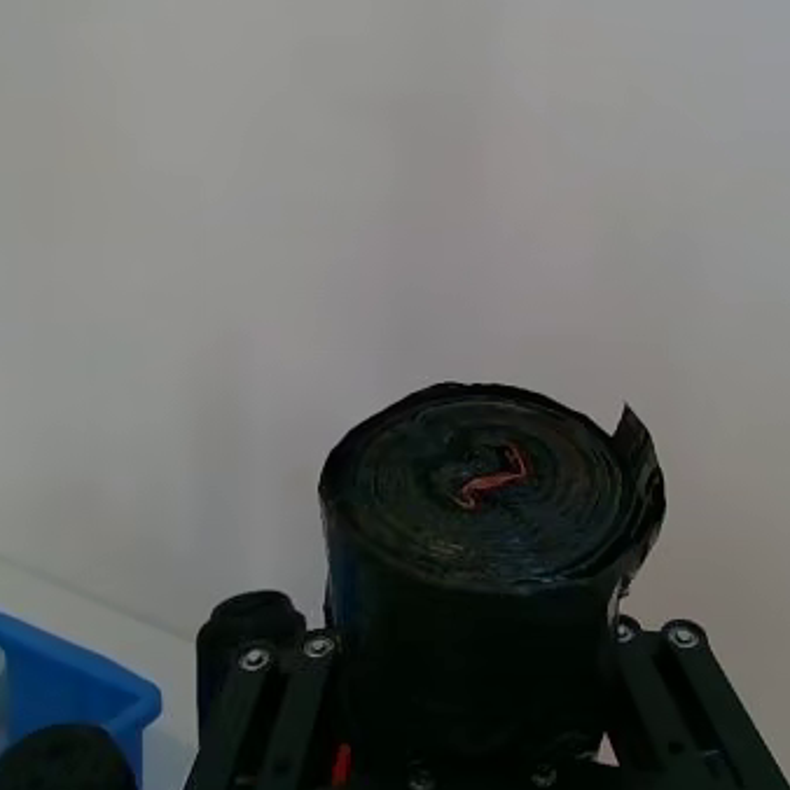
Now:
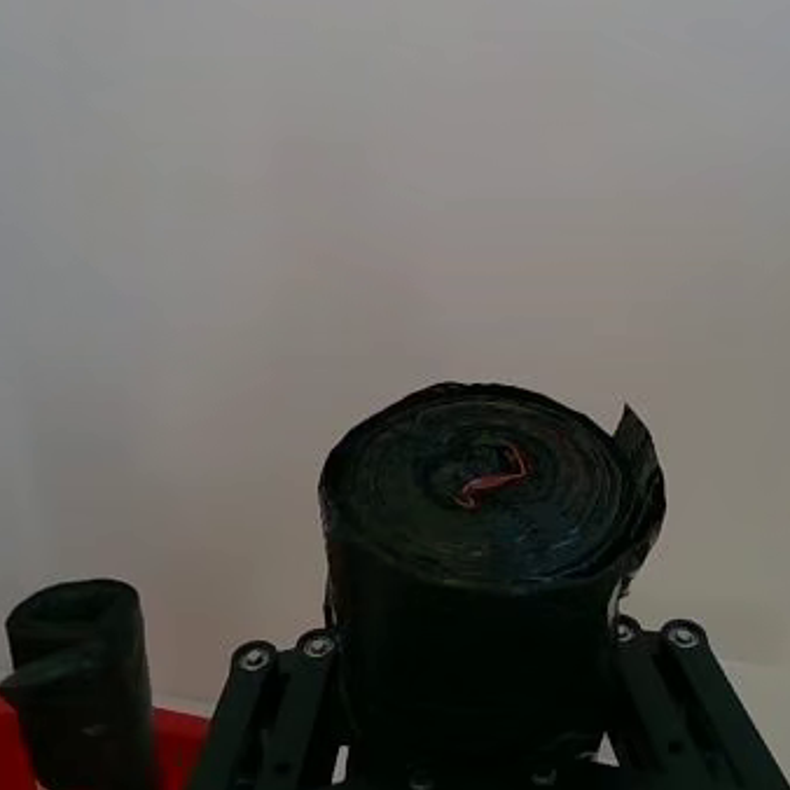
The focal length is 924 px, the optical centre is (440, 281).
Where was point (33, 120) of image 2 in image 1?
[469, 146]
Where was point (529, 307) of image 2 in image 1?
out of view
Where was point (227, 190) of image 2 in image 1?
[671, 227]
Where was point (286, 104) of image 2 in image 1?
[752, 131]
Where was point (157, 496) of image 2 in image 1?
hidden
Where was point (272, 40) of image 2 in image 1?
[742, 59]
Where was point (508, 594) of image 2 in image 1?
on the gripper
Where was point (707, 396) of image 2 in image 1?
out of view
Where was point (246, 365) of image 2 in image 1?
[671, 427]
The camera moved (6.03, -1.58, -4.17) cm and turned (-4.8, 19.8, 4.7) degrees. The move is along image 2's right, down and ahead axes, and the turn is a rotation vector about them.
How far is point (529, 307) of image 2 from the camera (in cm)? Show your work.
Match in image 1: out of view, so can't triangulate
Depth ≈ 44.0 cm
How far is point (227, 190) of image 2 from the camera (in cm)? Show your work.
Match in image 1: (671, 227)
Lens distortion: small
Corrected for the turn = (671, 227) rotated by (4.8, -19.8, -4.7) degrees = (339, 145)
Disparity in x = 339 − 227 = 112 px
Pixels from centre = 339 − 440 = -101 px
Depth = (focal length × move right − pixels from centre × move ahead) / disparity = (924 × 6.03 − (-101) × (-4.17)) / 112 = (5571.72 − 421.17) / 112 = 5150.55 / 112 = 46.0 cm
